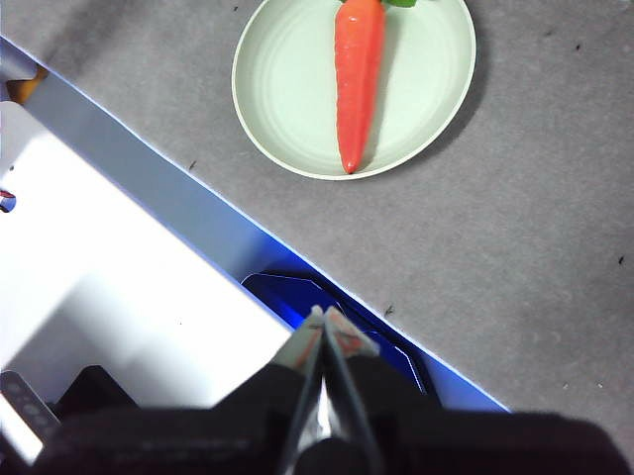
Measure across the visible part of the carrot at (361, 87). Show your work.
Real size: about 3.2 cm
Endpoints: (336, 87), (376, 87)
Size in the image = 376 - 336 = 40 px
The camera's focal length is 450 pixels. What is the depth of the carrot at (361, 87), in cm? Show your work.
Depth = focal length * real size / size in the image = 450 * 3.2 / 40 = 36.0 cm
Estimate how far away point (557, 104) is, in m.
0.337
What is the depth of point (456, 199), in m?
0.343
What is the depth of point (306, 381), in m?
0.092
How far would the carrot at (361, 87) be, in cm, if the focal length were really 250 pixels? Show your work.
Depth = focal length * real size / size in the image = 250 * 3.2 / 40 = 20.0 cm
